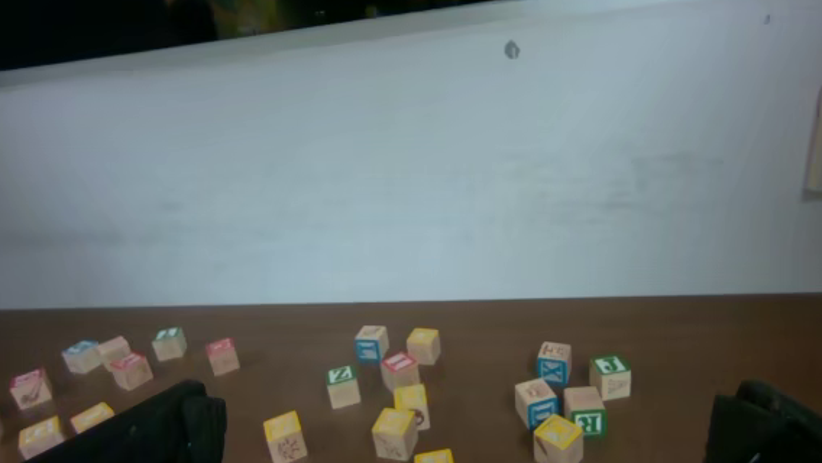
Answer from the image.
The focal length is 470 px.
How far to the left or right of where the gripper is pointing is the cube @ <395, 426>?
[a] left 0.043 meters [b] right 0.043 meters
a
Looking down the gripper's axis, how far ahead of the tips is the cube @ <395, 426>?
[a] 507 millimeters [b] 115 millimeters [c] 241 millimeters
c
